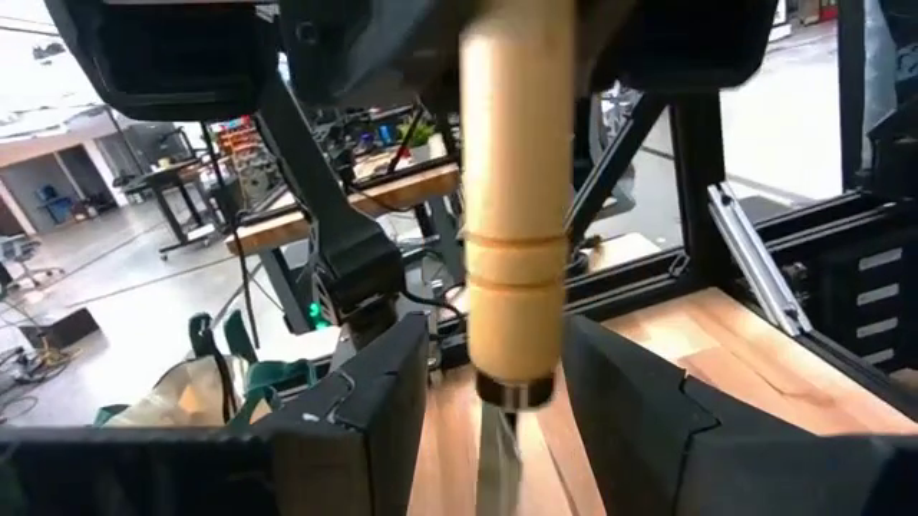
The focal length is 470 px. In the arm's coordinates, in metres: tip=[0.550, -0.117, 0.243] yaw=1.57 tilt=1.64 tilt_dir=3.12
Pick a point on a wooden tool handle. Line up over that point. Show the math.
Wooden tool handle: at (518, 37)
Going straight down, the gripper lands at: (504, 342)
Gap right in the picture ~ 0.014 m
Gap up in the picture ~ -0.025 m (as if seen from straight overhead; perspective puts the point's pixel above the landing spot)
Picture right, in the arm's axes = (cos(yaw), sin(yaw)) = (cos(1.57), sin(1.57)) = (0.001, 1.000)
Picture up, in the arm's axes = (-sin(yaw), cos(yaw)) = (-1.000, 0.001)
Move = gap right * picture right + gap up * picture up = 0.014 * (0.001, 1.000) + (-0.025) * (-1.000, 0.001) = (0.025, 0.014) m
Goal = tip + move = (0.550, -0.117) + (0.025, 0.014) = (0.575, -0.103) m
Length of the move = sqrt(0.025**2 + 0.014**2) = 0.029 m
Lined up before the move (within 0.02 m)? 0.029 >= 0.02, so no
